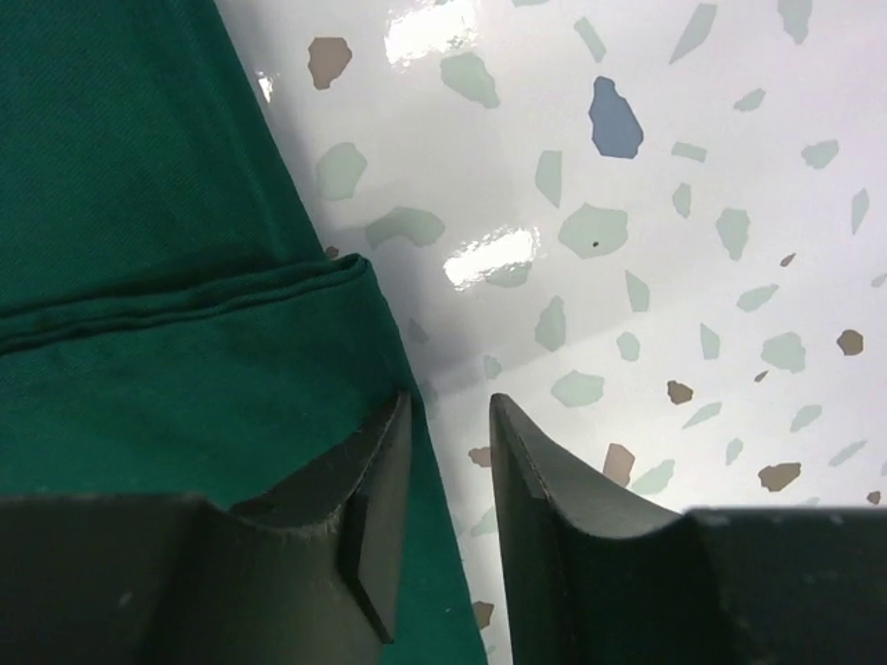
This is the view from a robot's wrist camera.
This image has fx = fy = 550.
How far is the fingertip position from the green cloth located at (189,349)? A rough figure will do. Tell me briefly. The green cloth lies roughly 3 in from the fingertips.
